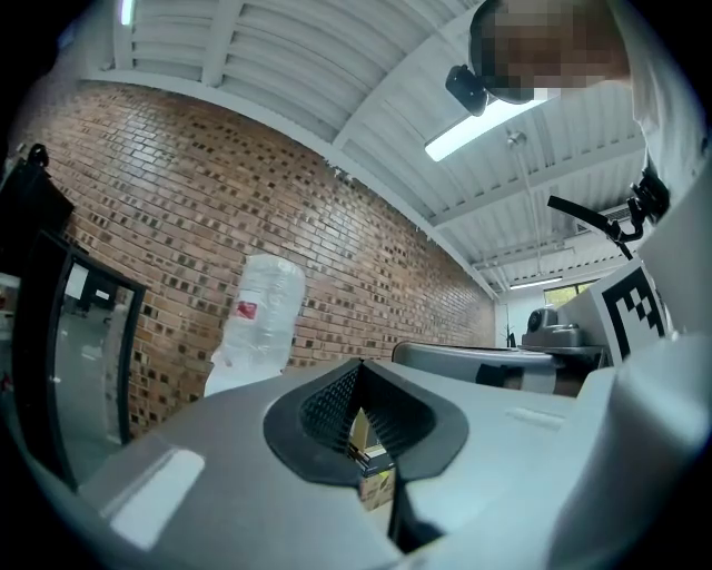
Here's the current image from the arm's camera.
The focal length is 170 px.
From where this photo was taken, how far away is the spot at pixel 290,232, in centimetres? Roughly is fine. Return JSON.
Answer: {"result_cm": 97}
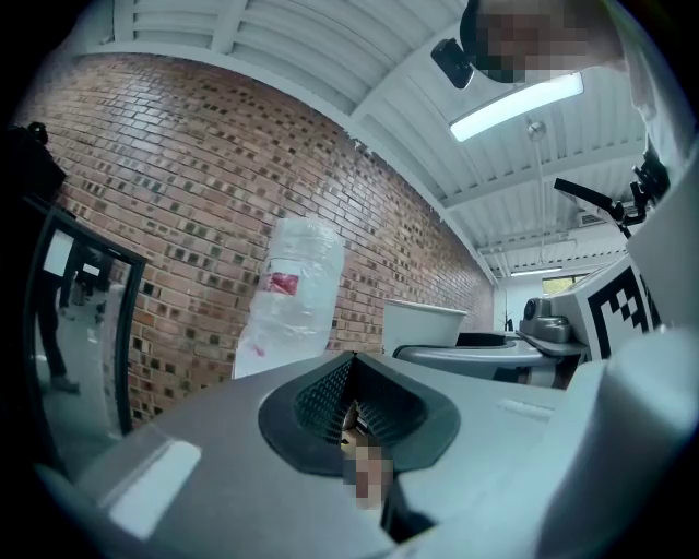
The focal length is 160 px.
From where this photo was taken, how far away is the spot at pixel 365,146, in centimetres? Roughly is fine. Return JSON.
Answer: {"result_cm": 117}
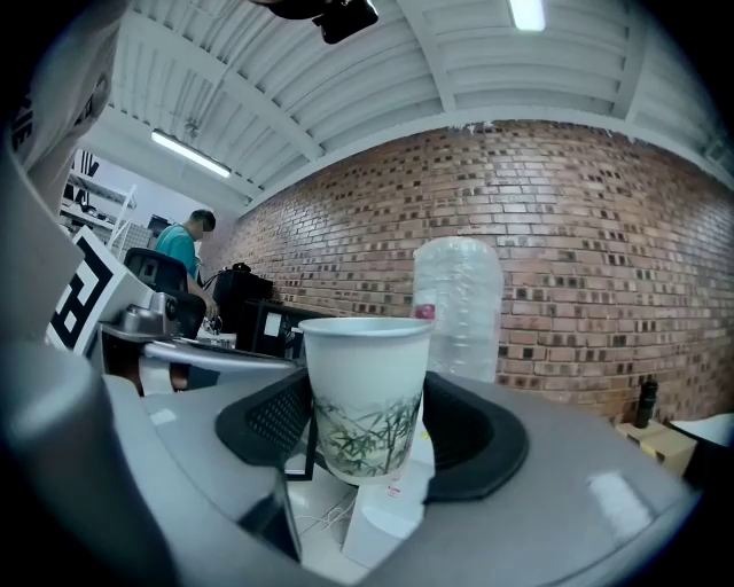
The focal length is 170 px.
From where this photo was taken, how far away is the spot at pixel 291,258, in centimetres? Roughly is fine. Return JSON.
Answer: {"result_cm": 138}
